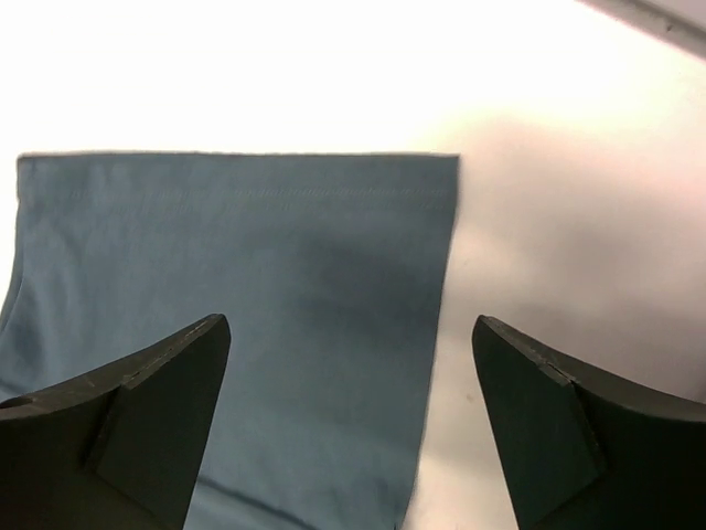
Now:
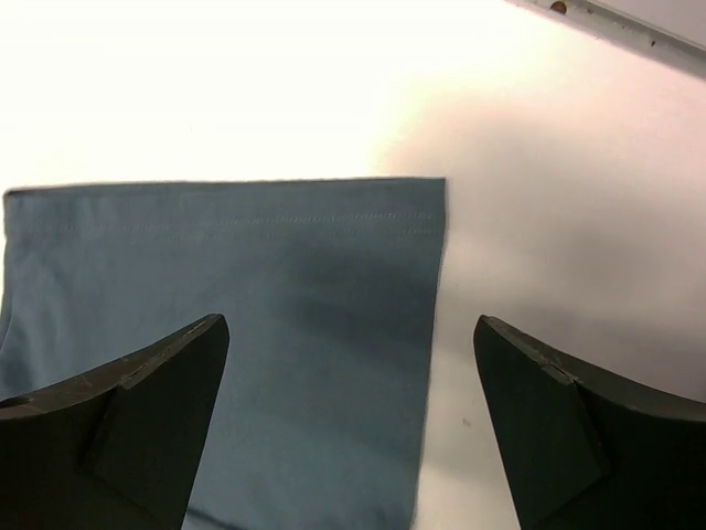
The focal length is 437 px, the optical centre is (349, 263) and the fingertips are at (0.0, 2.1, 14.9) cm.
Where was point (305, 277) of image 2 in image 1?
[314, 253]
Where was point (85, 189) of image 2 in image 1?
[97, 157]
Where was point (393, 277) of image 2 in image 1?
[402, 256]
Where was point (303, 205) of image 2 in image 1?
[317, 179]
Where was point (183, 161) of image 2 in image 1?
[197, 131]
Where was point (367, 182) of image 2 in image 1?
[382, 157]
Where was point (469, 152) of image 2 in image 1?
[482, 131]
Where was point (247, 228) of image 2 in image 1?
[260, 199]
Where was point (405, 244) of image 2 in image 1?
[416, 222]
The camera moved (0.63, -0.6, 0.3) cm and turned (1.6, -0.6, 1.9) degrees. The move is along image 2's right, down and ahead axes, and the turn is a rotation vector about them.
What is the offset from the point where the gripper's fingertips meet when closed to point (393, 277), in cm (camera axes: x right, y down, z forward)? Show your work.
Same point in image 1: (402, 256)
Lens distortion: small
Without the rotation = (402, 256) rotated by (-1.6, 0.6, -1.9) degrees = (407, 266)
Disparity in x = 407 − 393 = 14 px
Pixels from centre = 407 − 349 = 58 px
Depth = (focal length × move right − pixels from centre × move ahead) ÷ disparity = (437 × 0.63 − 58 × 0.3) ÷ 14 = (275.31 − 17.4) ÷ 14 = 257.91 ÷ 14 = 18.4 cm
Right of the camera = (x − centre x) × depth ÷ focal length = (393 − 349) × 18.4 ÷ 437 = 1.9 cm
Down from the camera = (y − centre y) × depth ÷ focal length = (277 − 263) × 18.4 ÷ 437 = 0.6 cm
From the fingertips = (right, down, depth) − fingertips = (1.9, 0.6, 18.4) − (0.0, 2.1, 14.9) = (1.9, -1.5, 3.5) cm
Between the fingers? no
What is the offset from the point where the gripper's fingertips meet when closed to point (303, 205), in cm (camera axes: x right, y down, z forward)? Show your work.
Same point in image 1: (317, 179)
Lens distortion: small
Without the rotation = (317, 179) rotated by (-1.6, 0.6, -1.9) degrees = (319, 193)
Disparity in x = 319 − 303 = 16 px
Pixels from centre = 319 − 349 = -30 px
Depth = (focal length × move right − pixels from centre × move ahead) ÷ disparity = (437 × 0.63 − (-30) × 0.3) ÷ 16 = (275.31 − (-9)) ÷ 16 = 284.31 ÷ 16 = 17.8 cm
Right of the camera = (x − centre x) × depth ÷ focal length = (303 − 349) × 17.8 ÷ 437 = -1.9 cm
Down from the camera = (y − centre y) × depth ÷ focal length = (205 − 263) × 17.8 ÷ 437 = -2.4 cm
From the fingertips = (right, down, depth) − fingertips = (-1.9, -2.4, 17.8) − (0.0, 2.1, 14.9) = (-1.9, -4.5, 2.9) cm
Between the fingers? no
